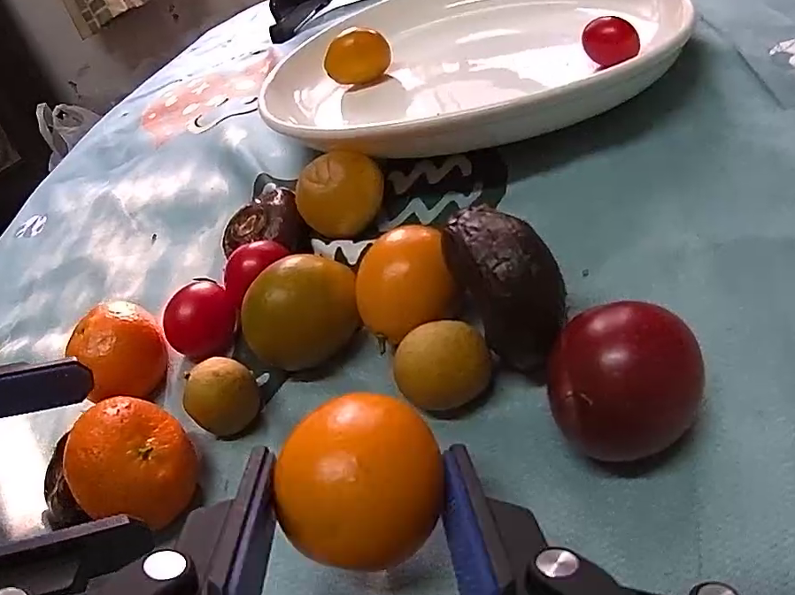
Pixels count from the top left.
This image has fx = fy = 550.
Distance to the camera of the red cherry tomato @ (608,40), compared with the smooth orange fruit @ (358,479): farther.
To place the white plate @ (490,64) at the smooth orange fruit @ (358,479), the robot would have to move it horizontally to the left in the image.
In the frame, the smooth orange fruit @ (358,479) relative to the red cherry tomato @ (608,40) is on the left.
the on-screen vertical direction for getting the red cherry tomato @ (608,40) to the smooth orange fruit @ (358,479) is down
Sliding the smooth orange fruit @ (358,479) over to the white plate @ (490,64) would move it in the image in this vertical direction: up.
